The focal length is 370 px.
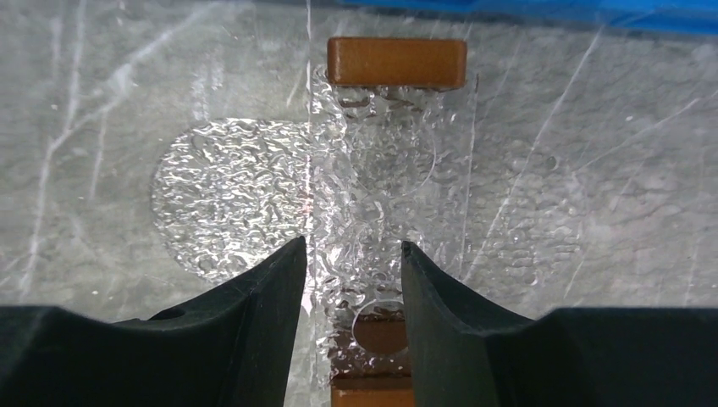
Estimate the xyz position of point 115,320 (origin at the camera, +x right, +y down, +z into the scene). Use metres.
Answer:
(-0.180, 0.085, 0.262)

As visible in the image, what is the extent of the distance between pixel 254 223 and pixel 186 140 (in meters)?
0.068

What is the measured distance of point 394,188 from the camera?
0.806ft

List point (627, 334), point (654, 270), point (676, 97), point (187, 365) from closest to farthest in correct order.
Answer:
point (627, 334) < point (187, 365) < point (676, 97) < point (654, 270)

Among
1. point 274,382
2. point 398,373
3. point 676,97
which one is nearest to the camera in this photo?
point 274,382

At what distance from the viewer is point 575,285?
270 mm

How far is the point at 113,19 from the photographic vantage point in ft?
0.701

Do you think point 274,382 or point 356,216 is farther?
point 356,216

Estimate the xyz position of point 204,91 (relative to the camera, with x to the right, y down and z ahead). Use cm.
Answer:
(-10.0, -6.8, 22.6)

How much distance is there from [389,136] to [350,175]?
36 mm

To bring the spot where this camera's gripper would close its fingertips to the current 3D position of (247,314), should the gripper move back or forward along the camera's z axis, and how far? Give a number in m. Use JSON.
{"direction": "back", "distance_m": 0.071}

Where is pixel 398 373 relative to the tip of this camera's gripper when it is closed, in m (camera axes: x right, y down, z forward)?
(0.024, 0.077, 0.055)

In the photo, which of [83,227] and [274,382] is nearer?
[274,382]

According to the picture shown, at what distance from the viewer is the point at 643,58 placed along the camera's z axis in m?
0.232

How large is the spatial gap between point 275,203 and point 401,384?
0.441 feet

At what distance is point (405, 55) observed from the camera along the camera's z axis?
0.153 m

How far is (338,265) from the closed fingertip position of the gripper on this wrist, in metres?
0.112

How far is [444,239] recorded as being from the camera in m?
0.256

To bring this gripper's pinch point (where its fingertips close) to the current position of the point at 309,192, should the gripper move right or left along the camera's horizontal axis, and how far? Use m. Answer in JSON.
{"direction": "left", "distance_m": 0.031}

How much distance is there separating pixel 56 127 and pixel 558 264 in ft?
1.141

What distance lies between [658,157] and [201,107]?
305mm

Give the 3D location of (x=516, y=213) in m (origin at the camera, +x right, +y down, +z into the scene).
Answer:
(0.105, 0.008, 0.254)

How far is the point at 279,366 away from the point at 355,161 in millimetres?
154

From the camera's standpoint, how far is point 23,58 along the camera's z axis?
0.711 ft

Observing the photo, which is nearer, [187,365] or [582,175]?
[187,365]

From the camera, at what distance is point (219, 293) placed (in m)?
0.091

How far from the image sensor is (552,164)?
24.6 cm
